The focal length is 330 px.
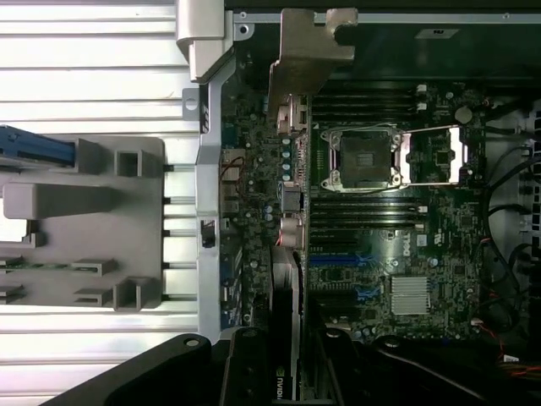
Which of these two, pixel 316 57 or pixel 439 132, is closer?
pixel 316 57

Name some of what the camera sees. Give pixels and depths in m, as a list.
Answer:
- green motherboard (397, 255): 0.390 m
- gpu (285, 296): 0.131 m
- square silver processor socket (393, 156): 0.382 m

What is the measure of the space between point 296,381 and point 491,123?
1.351ft

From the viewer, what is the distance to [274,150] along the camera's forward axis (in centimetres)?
38.5

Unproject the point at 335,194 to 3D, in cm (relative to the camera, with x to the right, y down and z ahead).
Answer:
(7.6, -1.4, 38.6)

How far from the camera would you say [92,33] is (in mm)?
399

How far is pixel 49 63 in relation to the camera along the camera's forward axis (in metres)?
0.401

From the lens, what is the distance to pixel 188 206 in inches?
16.01

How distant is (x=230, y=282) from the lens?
0.932 feet

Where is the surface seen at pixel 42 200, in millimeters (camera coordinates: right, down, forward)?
(-184, -6, 267)

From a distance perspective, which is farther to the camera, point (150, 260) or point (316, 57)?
point (150, 260)

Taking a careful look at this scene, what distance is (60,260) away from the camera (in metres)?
0.403

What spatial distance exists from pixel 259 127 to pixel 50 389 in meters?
0.416

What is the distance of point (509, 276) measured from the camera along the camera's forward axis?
14.52 inches

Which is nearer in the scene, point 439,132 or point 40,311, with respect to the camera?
point 439,132

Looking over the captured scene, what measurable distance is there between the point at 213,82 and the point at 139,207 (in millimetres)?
213

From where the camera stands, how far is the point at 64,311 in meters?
0.410

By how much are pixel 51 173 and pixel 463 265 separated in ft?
1.648
